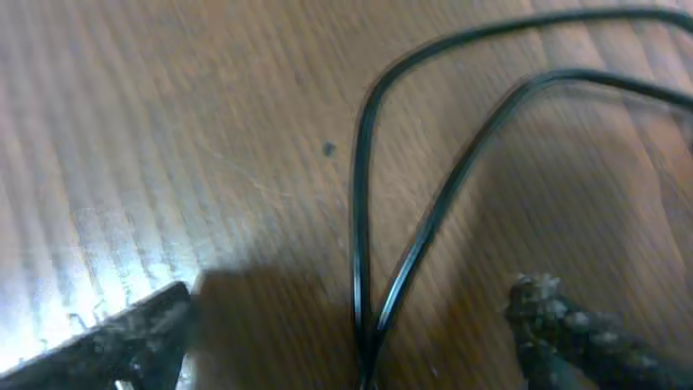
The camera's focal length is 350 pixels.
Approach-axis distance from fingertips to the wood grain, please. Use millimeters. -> roughly 40 millimetres
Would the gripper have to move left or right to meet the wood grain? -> left
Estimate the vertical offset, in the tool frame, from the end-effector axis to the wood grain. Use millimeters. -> 52 millimetres up
